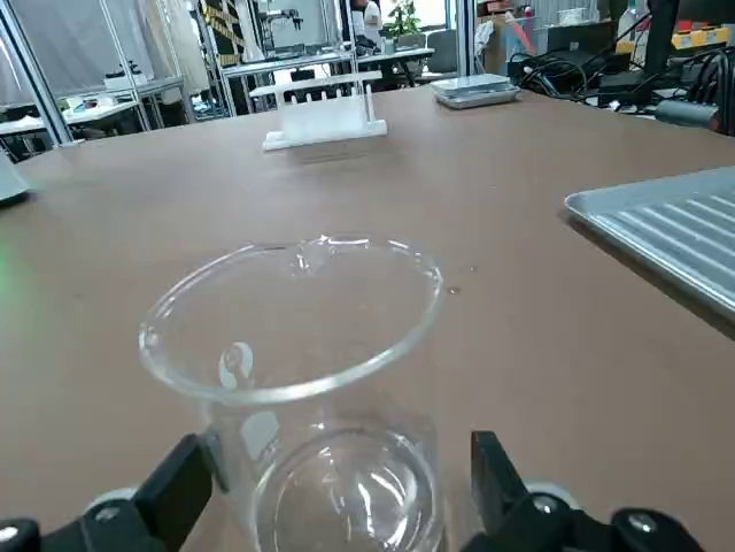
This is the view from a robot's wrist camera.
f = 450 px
[request] How far is the ribbed tray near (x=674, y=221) from the end of the gripper fingers? A rough figure will do. Say it as you would aloud.
[reply] Thirty-two centimetres
